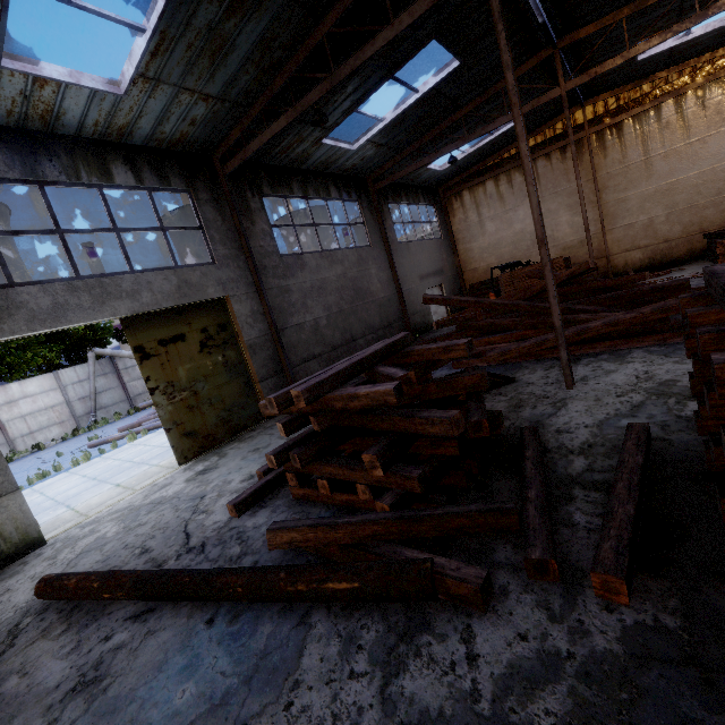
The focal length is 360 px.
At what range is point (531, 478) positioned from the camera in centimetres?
420

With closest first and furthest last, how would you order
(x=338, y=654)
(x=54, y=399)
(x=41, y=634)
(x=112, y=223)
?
(x=338, y=654) → (x=41, y=634) → (x=112, y=223) → (x=54, y=399)

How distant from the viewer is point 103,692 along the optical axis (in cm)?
332

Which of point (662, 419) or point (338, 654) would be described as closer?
point (338, 654)

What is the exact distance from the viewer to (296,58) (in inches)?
320

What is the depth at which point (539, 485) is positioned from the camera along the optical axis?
13.3 feet

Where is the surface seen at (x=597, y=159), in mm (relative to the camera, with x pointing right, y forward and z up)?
(11733, 18094, 10149)

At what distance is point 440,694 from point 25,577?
6974 mm

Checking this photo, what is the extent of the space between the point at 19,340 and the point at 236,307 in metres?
18.6

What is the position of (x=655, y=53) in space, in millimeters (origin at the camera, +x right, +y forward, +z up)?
(11208, 13875, 11815)

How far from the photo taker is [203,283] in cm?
994

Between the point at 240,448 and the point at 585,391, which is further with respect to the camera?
the point at 240,448

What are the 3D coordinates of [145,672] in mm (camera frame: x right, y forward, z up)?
(-2040, 3408, -2913)

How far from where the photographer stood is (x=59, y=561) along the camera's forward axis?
607cm

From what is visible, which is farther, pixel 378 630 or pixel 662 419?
pixel 662 419

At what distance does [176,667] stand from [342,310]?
1204cm

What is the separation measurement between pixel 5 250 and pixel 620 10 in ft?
354

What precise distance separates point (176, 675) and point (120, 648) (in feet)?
3.27

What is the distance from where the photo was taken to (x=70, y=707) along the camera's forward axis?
3.27m

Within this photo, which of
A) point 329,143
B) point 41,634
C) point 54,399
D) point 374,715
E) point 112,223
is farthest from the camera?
point 54,399

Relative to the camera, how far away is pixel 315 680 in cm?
287

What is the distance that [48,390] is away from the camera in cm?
2017

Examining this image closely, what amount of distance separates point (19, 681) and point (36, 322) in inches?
238
